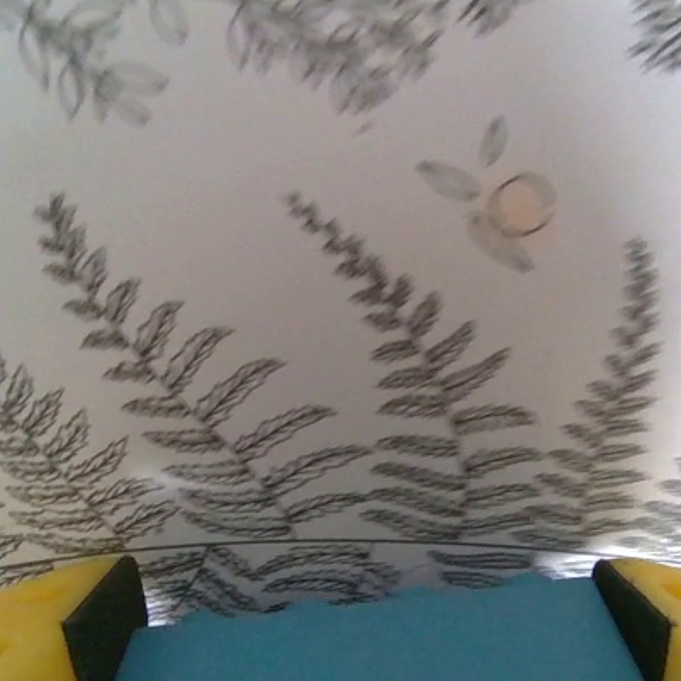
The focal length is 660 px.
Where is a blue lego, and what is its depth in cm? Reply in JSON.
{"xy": [520, 668], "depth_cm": 8.3}
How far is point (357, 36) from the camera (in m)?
0.073
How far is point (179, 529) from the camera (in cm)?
9.6
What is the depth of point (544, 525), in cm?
9.9
